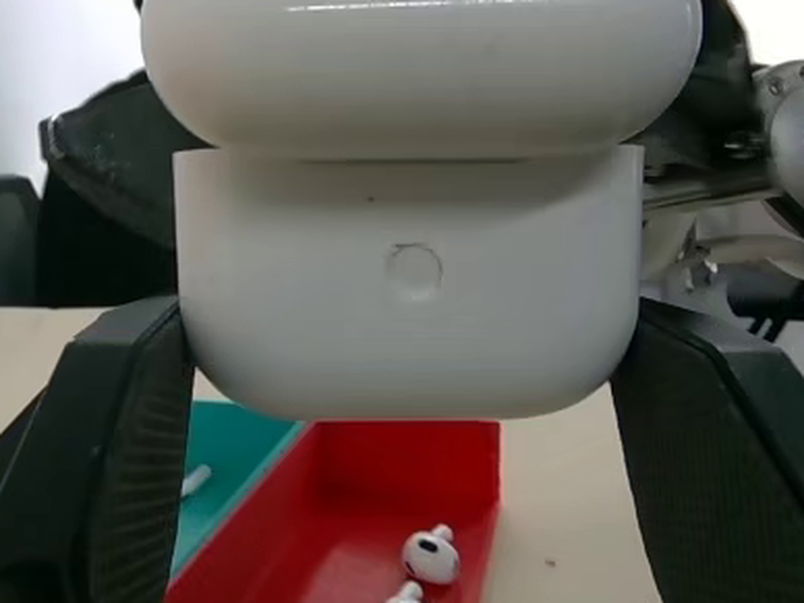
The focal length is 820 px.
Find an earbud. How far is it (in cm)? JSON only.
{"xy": [432, 558], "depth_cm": 30.5}
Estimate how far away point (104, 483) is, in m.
0.064
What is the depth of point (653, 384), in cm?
8.8
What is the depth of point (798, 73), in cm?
22.5
